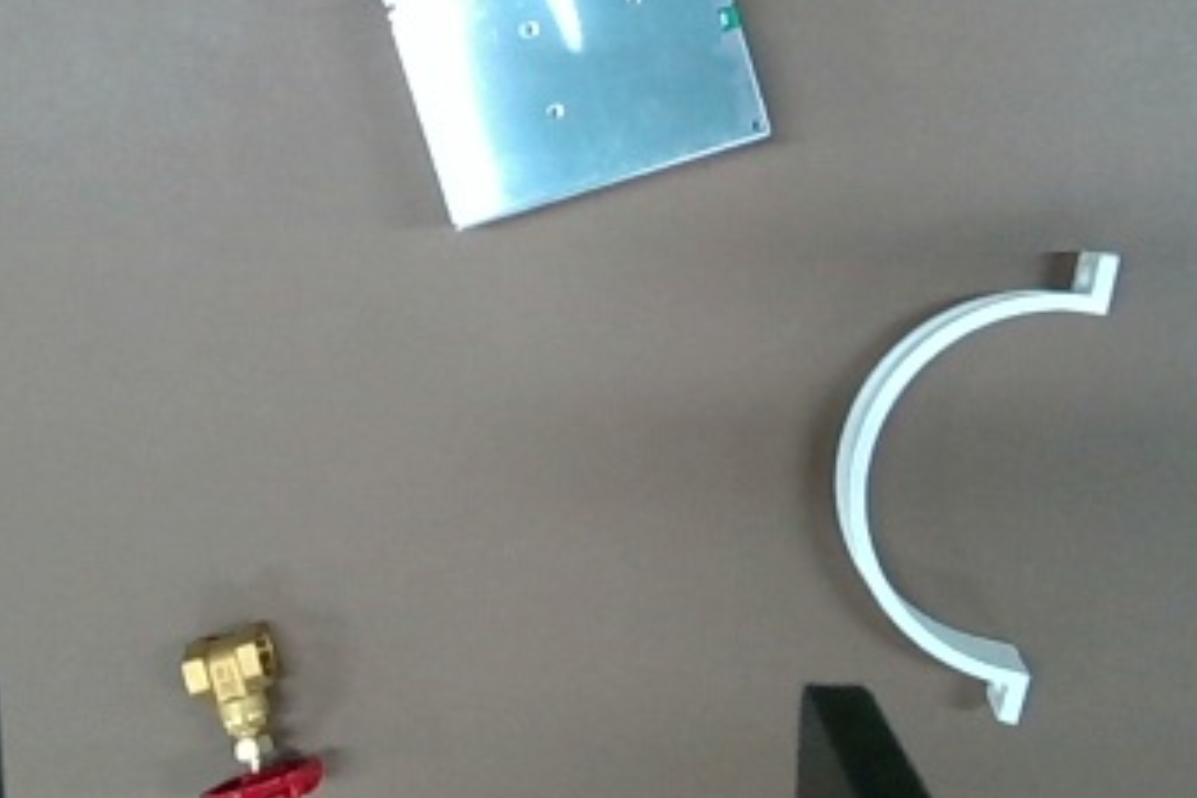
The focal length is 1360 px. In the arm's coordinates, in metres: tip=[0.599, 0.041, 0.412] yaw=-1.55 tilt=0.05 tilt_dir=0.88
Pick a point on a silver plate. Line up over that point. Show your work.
Silver plate: at (579, 57)
Where the gripper would land: (502, 340)
Offset right in the picture ≈ 0.033 m
Offset up in the picture ≈ 0.116 m
Picture right, in the arm's axes = (cos(yaw), sin(yaw)) = (cos(-1.55), sin(-1.55)) = (0.021, -1.000)
Picture up, in the arm's axes = (-sin(yaw), cos(yaw)) = (1.000, 0.021)
Move = offset right · picture right + offset up · picture up = 0.033 · (0.021, -1.000) + 0.116 · (1.000, 0.021) = (0.117, -0.031) m
New position = tip + move = (0.599, 0.041) + (0.117, -0.031) = (0.716, 0.010) m
Length of the move = √(0.117² + (-0.031)²) = 0.121 m
Lined up before the move (within 0.02 m)? 0.121 ≥ 0.02, so no
